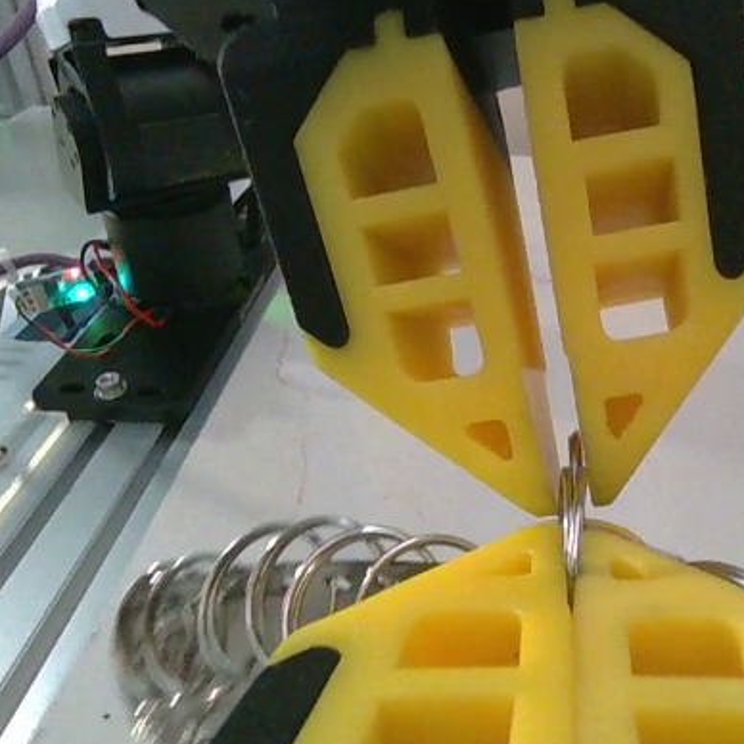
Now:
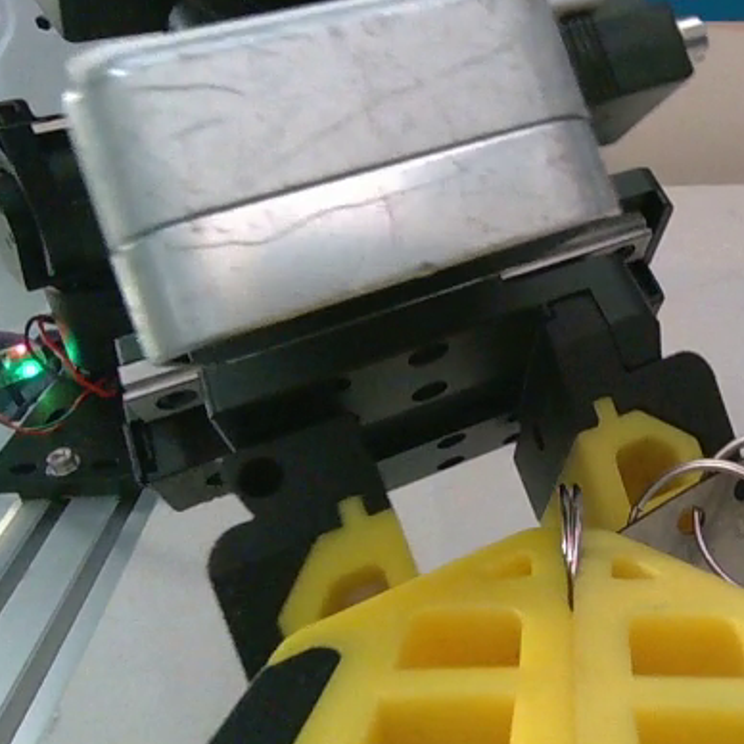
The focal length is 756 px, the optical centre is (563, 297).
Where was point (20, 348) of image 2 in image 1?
[74, 271]
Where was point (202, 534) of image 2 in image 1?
[243, 468]
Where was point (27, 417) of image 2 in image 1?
[78, 338]
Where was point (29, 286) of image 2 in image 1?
[89, 209]
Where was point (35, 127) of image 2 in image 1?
[109, 49]
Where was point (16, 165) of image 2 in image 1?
[86, 84]
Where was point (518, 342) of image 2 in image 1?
hidden
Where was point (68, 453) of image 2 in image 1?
[116, 377]
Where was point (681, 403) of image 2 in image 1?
moved
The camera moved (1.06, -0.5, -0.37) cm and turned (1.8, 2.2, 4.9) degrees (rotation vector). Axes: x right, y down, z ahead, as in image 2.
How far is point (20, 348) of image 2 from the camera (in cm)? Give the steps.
Match in image 1: (74, 271)
Lens distortion: too large to triangulate
Estimated depth ≈ 39.1 cm
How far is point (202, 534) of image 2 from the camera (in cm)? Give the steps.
Match in image 1: (243, 468)
Lens distortion: small
Corrected for the turn = (243, 468) rotated by (-1.8, -2.2, -4.9) degrees = (223, 525)
Shift in x = 223 - 202 = 21 px
Pixels from centre = 223 - 563 = -340 px
Depth = (focal length × move right - pixels from centre × move ahead) / shift = (756 × 1.06 - (-340) × (-0.37)) / 21 = (801.36 - 125.8) / 21 = 675.56 / 21 = 32.2 cm
